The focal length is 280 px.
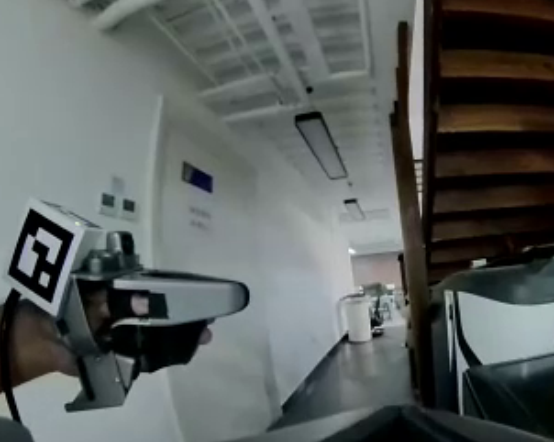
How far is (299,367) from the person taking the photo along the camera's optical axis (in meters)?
2.710

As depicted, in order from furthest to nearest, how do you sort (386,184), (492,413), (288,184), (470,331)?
1. (386,184)
2. (288,184)
3. (470,331)
4. (492,413)

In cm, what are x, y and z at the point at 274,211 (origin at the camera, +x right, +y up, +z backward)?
(-2.9, 9.1, -288.3)

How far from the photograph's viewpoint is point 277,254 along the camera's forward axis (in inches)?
110.51

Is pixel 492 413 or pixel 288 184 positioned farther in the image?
pixel 288 184

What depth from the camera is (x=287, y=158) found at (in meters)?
3.388

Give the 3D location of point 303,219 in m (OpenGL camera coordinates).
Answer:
(0.339, 0.027, -3.732)

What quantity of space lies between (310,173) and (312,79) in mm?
2067

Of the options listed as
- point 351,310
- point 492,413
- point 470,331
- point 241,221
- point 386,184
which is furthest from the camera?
point 351,310

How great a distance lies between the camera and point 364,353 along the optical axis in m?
3.620

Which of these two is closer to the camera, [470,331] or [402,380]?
[470,331]

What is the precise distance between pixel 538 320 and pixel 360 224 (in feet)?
14.637

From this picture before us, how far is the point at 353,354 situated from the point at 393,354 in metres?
0.641

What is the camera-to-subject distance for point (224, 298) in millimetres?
229

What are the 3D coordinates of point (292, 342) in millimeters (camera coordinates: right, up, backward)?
(99, -1208, -2699)

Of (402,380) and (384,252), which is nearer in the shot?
(402,380)

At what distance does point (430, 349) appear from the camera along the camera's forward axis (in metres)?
1.586

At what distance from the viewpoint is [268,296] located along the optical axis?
2459mm

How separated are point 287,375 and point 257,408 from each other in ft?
2.033

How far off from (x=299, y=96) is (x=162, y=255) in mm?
1257

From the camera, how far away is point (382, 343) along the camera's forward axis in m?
3.935

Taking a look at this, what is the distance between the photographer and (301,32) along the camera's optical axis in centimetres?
137.8

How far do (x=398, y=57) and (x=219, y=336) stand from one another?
195.9 centimetres
